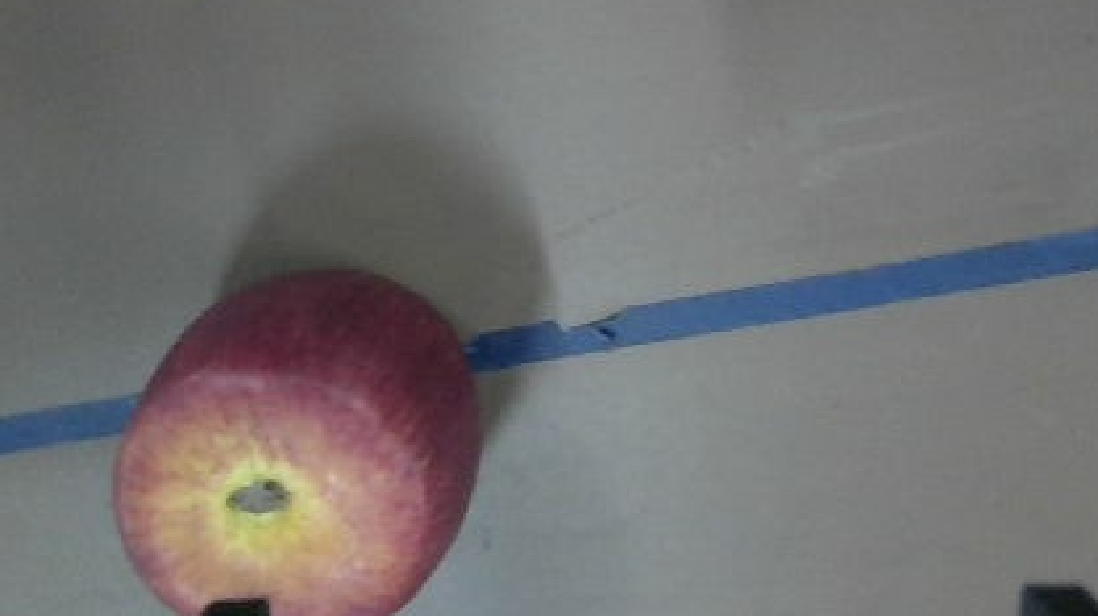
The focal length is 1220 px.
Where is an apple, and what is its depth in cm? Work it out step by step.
Location: (298, 446)
Endpoints: (139, 405), (468, 499)
Size in the image = √((468 - 139)² + (499 - 405)²) = 342 px
Real size ≈ 7.0 cm
Depth = focal length × real size / size in the image = 1220 × 7.0 / 342 = 25.0 cm
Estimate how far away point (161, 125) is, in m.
0.287
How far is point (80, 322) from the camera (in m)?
0.303
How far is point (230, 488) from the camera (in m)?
0.244
